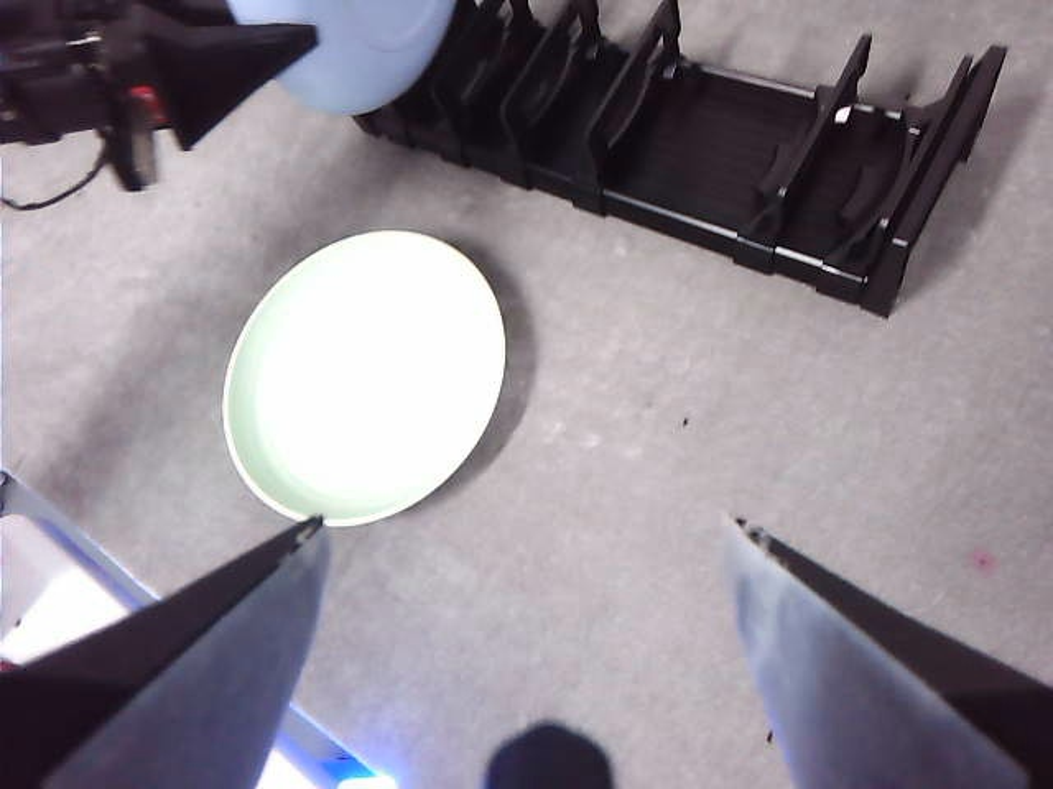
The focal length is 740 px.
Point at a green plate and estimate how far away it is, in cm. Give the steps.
Location: (366, 375)
Edge pixels: (251, 491), (476, 267)
Span in pixels = √((476 − 251)² + (491 − 267)²) = 317 px
Real span ≈ 19.8 cm
Distance from the camera = focal length × real span / span in pixels = 740 × 19.8 / 317 = 46.2 cm
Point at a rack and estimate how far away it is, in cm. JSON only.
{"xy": [708, 140], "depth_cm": 46.9}
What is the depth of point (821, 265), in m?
0.41
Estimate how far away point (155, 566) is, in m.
0.50
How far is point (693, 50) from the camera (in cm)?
50.5
